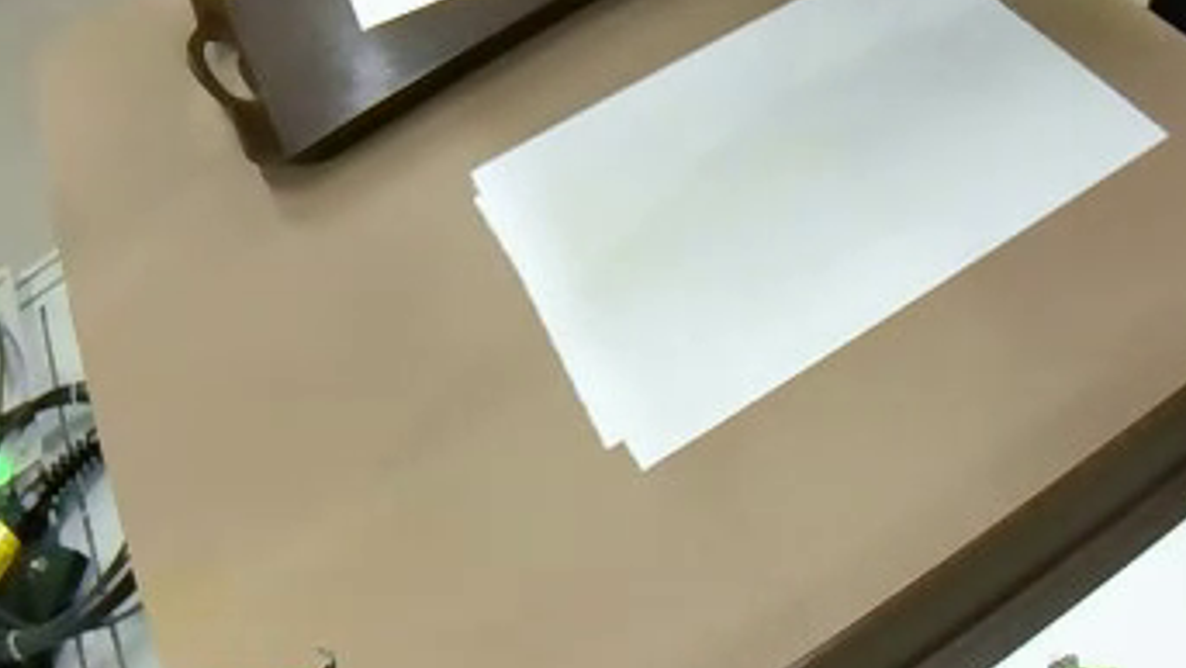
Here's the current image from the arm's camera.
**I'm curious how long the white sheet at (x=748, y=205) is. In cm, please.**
Somewhere around 29.6 centimeters.

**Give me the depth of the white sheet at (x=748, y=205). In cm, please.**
Depth: 61.3 centimeters.

